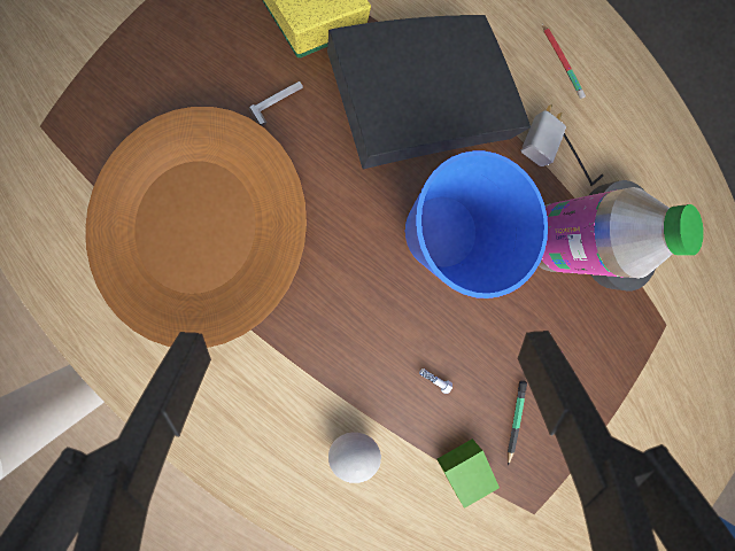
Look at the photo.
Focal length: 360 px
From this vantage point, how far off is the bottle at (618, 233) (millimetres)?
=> About 188mm.
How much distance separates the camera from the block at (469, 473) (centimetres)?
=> 27.9cm.
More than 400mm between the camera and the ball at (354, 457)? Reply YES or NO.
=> NO
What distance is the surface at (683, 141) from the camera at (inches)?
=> 12.9in.
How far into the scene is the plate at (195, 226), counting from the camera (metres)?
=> Approximately 0.259m.
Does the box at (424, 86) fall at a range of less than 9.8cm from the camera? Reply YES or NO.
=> NO
